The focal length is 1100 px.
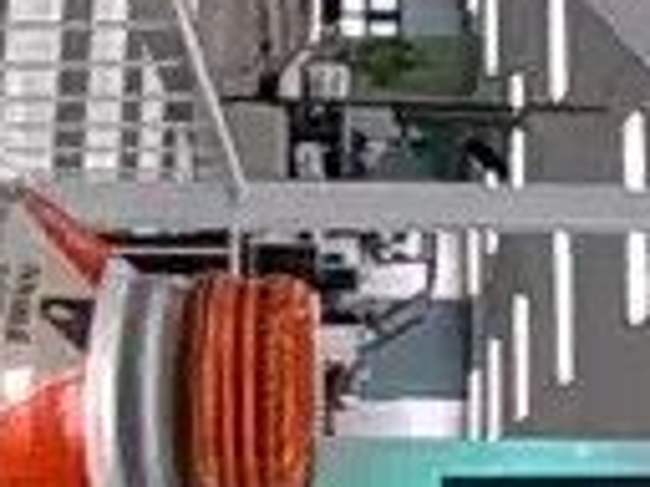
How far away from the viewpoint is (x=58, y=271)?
0.154 meters

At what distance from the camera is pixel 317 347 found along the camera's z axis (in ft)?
0.544

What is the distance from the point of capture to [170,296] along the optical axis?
16.3 centimetres

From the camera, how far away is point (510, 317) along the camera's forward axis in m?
9.427

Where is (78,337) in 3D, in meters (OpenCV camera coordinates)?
(-0.034, 0.013, 0.151)

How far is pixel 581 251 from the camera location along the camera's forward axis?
7950 mm

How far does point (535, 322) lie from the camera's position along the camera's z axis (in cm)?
903.9

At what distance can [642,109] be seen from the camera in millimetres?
6618

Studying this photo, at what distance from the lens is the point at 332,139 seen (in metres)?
9.353

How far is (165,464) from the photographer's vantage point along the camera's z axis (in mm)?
153

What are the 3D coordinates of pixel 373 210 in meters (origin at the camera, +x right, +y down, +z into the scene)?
(0.017, -0.011, 0.400)

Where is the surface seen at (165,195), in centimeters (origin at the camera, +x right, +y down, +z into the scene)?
(-5.9, -1.7, 40.3)
